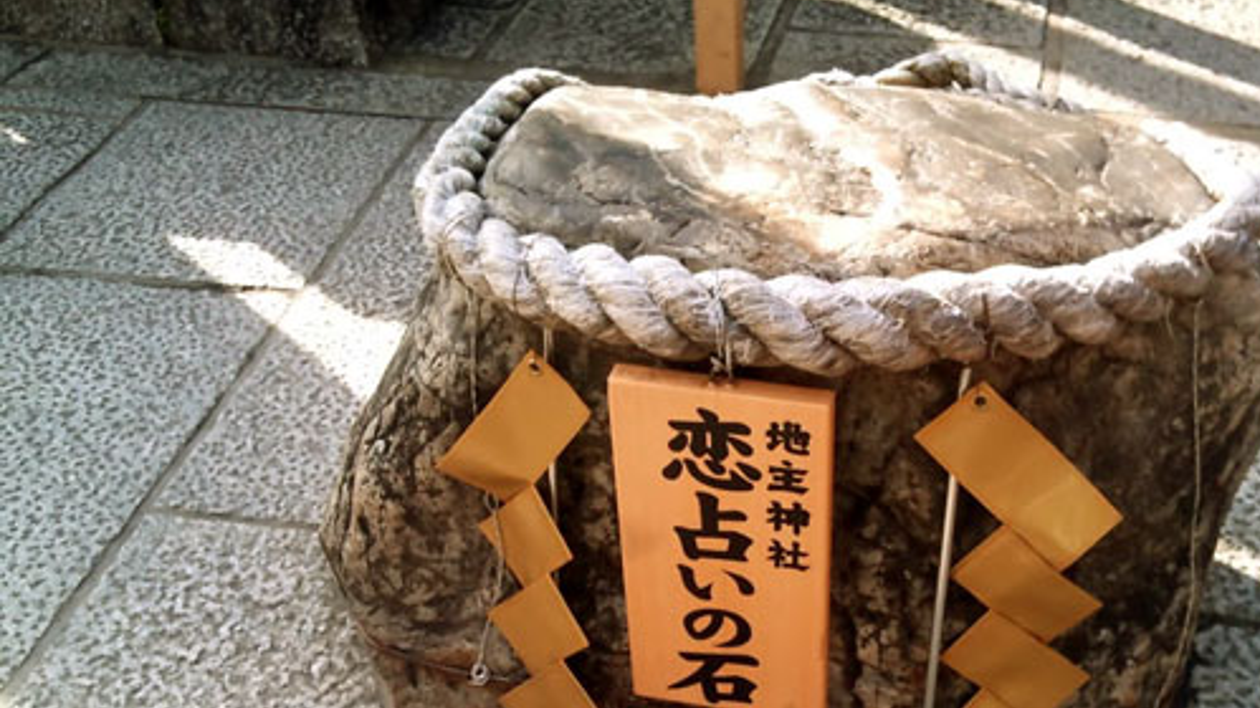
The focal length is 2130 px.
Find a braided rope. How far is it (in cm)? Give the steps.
Location: (823, 304)
Edges: (428, 244), (1248, 266)
Size in the image = √((1248 - 428)² + (266 - 244)²) = 820 px
Real size ≈ 48.5 cm
Distance = focal length · real size / size in the image = 2130 · 48.5 / 820 = 126.0 cm
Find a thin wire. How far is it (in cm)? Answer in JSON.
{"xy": [937, 646], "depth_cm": 137.4}
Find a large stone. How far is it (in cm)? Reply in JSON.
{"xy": [884, 479], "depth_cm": 134.1}
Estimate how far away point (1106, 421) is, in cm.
133.3
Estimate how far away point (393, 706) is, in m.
1.522
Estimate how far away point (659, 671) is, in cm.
140.5
